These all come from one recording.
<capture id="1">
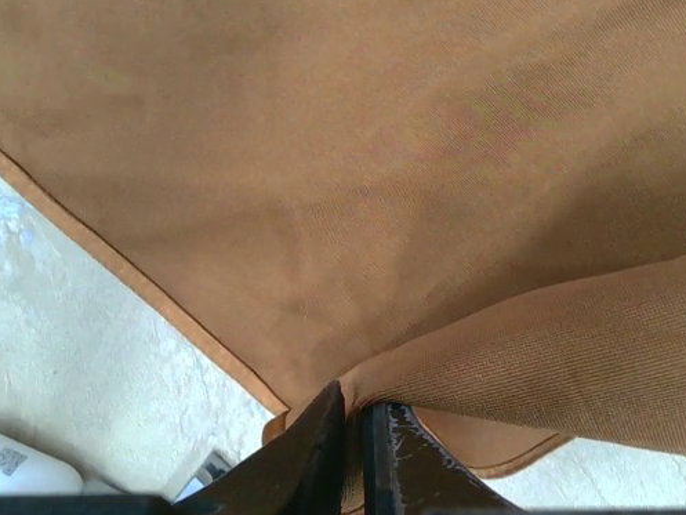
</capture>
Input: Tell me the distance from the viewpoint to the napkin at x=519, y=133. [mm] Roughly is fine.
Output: 156mm
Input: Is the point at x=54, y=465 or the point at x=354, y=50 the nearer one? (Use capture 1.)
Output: the point at x=354, y=50
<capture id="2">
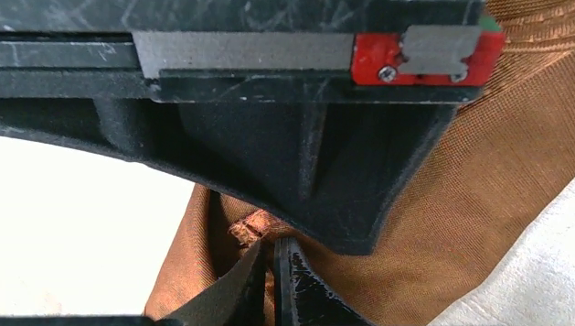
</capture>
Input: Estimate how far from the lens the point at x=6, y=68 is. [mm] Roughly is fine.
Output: 63mm
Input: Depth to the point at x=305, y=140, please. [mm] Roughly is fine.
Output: 86mm
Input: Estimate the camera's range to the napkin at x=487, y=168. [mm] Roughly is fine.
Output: 118mm
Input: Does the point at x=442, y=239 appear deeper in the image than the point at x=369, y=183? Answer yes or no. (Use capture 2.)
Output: yes
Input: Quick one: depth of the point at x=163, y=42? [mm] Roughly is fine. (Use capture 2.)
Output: 52mm
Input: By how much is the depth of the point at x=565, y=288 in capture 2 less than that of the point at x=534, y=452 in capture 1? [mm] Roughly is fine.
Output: 65mm
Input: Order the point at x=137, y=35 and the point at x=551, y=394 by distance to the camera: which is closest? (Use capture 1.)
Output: the point at x=551, y=394
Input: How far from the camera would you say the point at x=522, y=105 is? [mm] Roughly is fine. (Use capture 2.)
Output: 107mm
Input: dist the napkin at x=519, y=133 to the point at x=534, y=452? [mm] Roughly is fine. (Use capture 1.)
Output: 103mm
